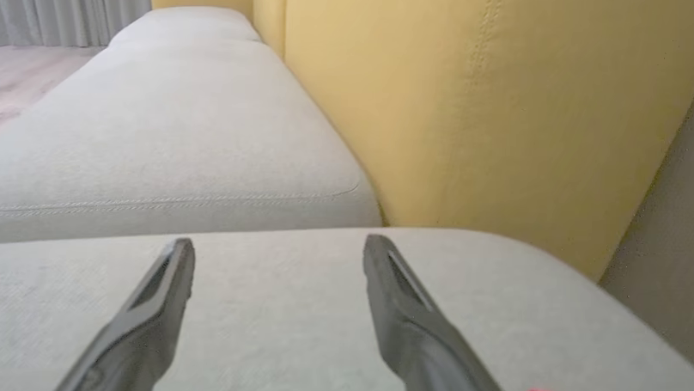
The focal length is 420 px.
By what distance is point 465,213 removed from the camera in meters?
0.529

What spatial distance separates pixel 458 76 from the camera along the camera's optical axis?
18.71 inches

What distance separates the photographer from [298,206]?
0.505m

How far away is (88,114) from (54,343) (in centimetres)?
49.0

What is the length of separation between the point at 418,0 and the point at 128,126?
409 mm

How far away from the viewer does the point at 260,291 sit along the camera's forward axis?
0.279 metres

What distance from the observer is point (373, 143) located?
648 mm

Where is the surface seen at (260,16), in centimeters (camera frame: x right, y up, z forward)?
(-40.1, 82.9, 196.3)

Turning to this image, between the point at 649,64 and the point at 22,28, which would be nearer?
the point at 649,64

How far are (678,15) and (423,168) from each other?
283mm

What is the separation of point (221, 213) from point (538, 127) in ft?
1.170

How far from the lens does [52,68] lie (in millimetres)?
2351

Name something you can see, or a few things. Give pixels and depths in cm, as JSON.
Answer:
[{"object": "yellow backrest", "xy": [496, 45], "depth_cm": 44.9}]

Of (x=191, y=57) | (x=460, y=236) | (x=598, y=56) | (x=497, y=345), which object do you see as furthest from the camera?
(x=191, y=57)

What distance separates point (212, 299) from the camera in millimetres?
264

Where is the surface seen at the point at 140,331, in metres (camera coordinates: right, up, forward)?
(-0.038, -0.025, 0.072)

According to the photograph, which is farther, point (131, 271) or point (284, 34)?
point (284, 34)

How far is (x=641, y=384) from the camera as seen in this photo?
263 mm
